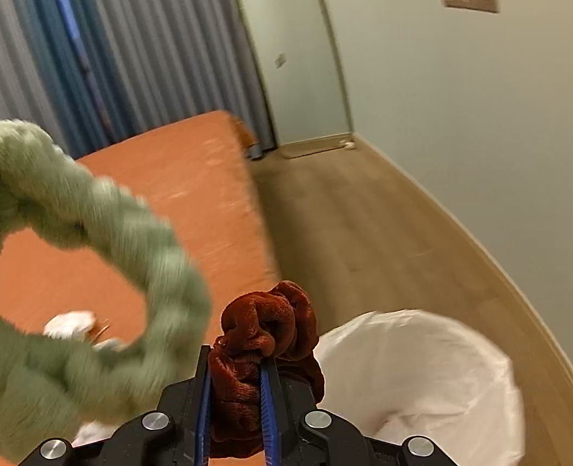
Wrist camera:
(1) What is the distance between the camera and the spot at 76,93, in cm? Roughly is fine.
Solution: 161 cm
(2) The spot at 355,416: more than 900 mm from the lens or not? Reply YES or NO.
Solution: NO
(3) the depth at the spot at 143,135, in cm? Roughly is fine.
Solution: 141 cm
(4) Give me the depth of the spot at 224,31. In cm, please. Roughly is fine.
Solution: 167 cm
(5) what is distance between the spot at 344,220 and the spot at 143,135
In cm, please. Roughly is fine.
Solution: 98 cm
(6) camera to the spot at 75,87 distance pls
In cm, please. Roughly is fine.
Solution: 159 cm
